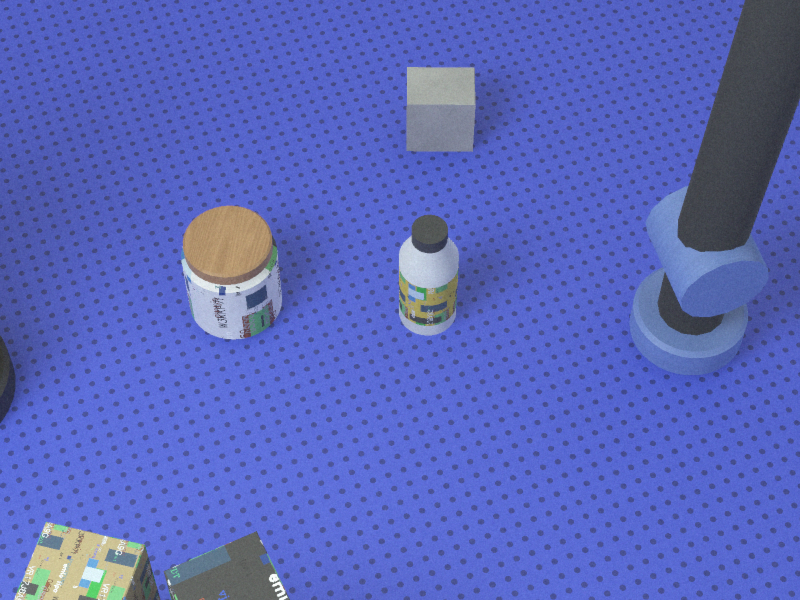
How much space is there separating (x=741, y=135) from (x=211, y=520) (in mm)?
516

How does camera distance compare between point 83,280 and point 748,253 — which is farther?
point 83,280

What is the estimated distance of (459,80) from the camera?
1.505 m

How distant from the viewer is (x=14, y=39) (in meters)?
1.625

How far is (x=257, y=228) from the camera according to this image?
1.374 metres

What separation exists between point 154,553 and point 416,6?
0.637 m

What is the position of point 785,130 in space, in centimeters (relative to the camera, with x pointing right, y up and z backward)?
(27.7, 12.2, -118.6)

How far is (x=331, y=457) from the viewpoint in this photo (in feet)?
4.464

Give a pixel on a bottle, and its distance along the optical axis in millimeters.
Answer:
(428, 277), 1359 millimeters

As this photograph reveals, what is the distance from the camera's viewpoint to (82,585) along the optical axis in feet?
3.519

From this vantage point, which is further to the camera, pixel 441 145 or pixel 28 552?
pixel 441 145

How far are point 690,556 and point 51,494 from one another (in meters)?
0.517

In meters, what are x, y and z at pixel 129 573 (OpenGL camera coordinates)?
(-0.177, -0.179, -1.077)

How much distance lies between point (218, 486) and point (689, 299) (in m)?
0.409

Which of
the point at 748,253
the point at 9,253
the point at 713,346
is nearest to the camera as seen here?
the point at 748,253

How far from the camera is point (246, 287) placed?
4.472 feet

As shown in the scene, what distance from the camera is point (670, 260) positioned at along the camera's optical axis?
4.325 ft

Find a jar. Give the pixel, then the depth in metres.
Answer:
[231, 272], 1.348 metres

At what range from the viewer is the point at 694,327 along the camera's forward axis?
137.8 centimetres
